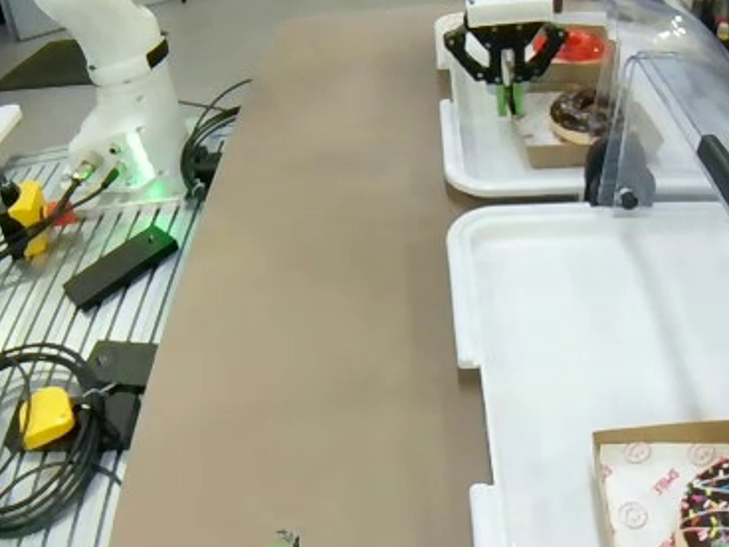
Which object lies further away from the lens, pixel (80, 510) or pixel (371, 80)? pixel (371, 80)
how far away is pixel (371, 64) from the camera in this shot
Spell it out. ninety-three centimetres
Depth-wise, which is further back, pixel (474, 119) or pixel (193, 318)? pixel (474, 119)
